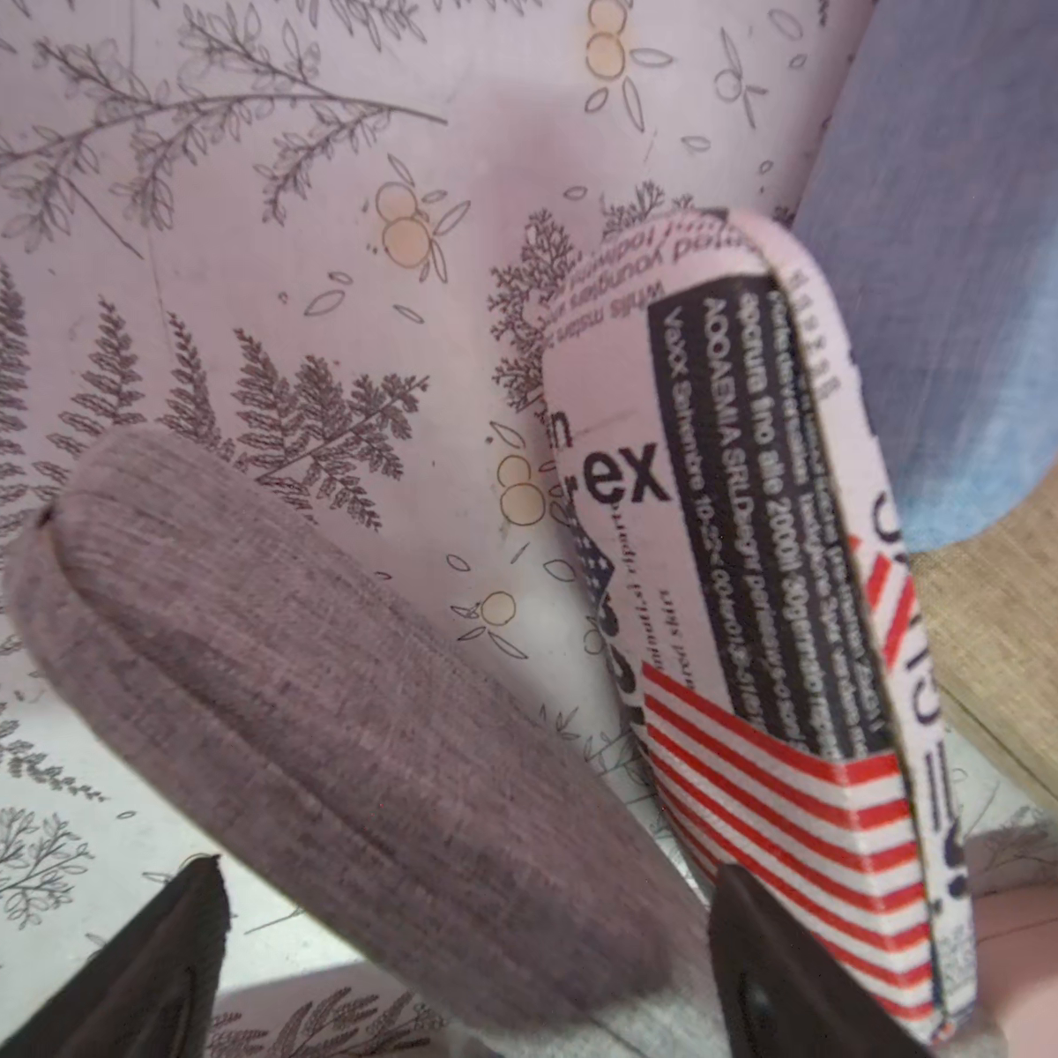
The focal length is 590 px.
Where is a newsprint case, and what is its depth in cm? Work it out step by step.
Position in the image: (756, 567)
Endpoints: (636, 677), (915, 598)
Span in pixels = √((915 - 636)² + (677 - 598)²) = 290 px
Actual span ≈ 4.9 cm
Depth = focal length × actual span / span in pixels = 590 × 4.9 / 290 = 10.0 cm
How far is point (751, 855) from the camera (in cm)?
11.7
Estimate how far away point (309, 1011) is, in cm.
14.4
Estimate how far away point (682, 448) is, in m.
0.096
